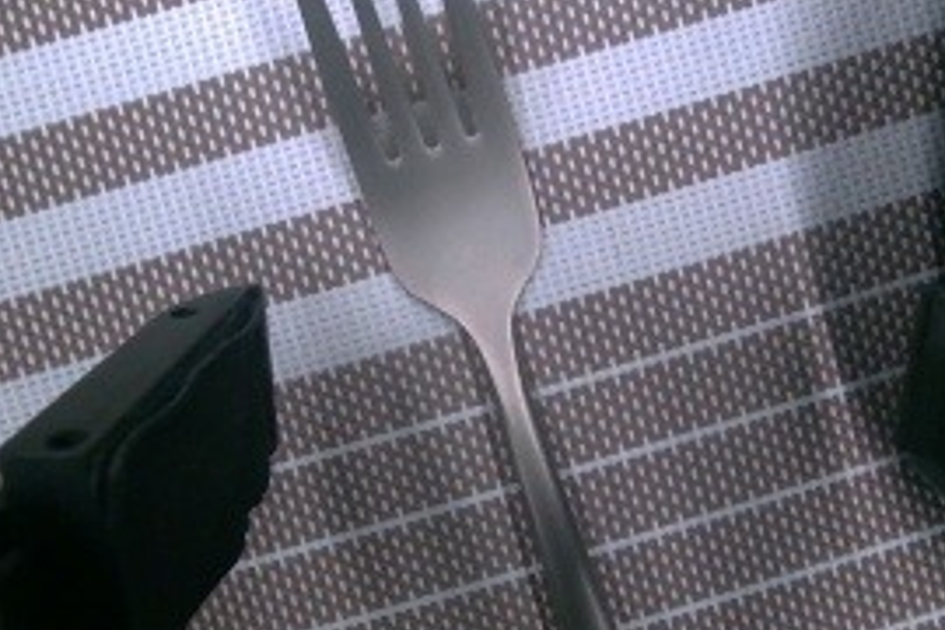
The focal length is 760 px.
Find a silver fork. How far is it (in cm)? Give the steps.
Pixel: (453, 187)
Opposite edges: (403, 286), (537, 244)
Apparent size = √((537 − 403)² + (286 − 244)²) = 140 px
Actual size ≈ 2.0 cm
Distance from the camera = focal length × actual size ÷ apparent size = 760 × 2.0 ÷ 140 = 10.9 cm
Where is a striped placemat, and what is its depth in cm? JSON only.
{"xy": [757, 12], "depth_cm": 11.2}
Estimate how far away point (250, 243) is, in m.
0.111
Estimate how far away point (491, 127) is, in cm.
11.0
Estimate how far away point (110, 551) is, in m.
0.061
